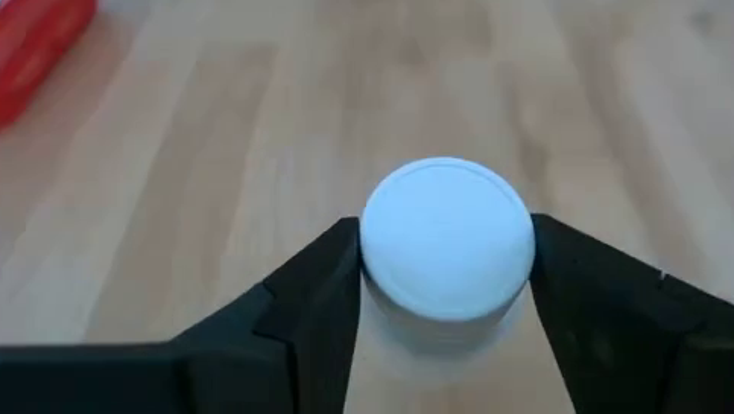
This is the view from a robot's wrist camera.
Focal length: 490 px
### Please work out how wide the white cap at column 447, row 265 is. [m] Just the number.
0.033

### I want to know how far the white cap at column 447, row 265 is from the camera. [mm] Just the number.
92

